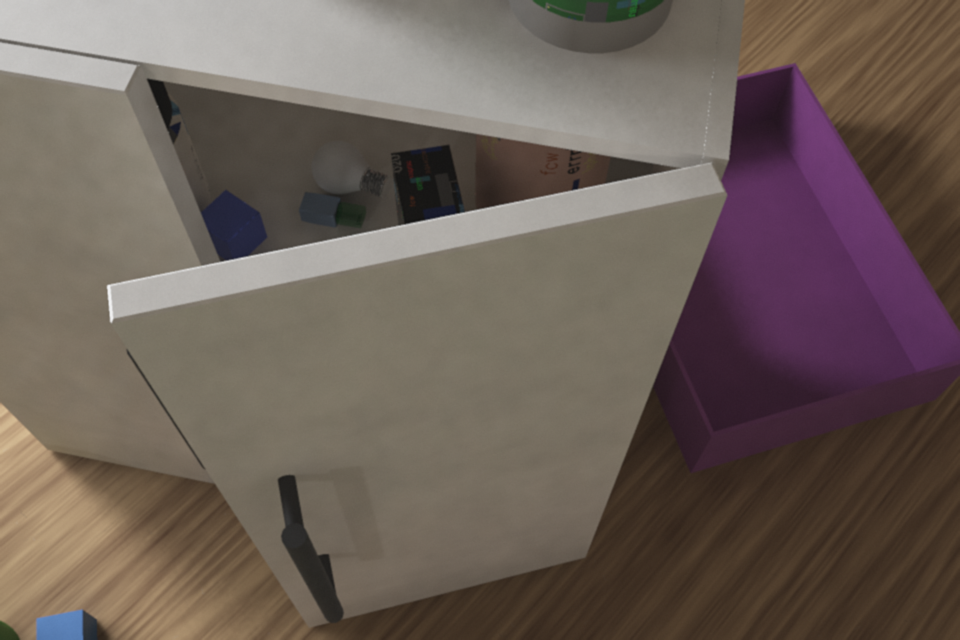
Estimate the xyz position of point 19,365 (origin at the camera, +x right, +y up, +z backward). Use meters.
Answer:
(-0.280, -0.028, -0.604)

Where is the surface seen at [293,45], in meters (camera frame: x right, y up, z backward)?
(-0.067, 0.099, -0.358)

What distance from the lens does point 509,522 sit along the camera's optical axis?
59.3 centimetres

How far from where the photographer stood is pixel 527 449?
0.492m

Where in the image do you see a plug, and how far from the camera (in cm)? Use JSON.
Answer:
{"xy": [330, 211], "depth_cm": 57.3}

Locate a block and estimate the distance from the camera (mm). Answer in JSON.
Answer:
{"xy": [233, 226], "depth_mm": 550}

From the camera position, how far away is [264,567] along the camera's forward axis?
713 mm

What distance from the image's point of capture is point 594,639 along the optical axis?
2.270 ft

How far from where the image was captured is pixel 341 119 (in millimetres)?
621

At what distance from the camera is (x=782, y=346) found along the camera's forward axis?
80.2cm

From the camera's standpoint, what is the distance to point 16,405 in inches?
26.48

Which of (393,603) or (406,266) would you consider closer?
(406,266)

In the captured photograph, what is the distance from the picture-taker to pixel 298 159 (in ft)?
1.988

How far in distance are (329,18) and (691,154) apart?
141mm

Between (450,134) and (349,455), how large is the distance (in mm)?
251

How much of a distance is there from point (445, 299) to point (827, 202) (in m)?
0.610

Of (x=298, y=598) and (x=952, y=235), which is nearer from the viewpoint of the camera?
(x=298, y=598)

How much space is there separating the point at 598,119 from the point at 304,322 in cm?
12.2
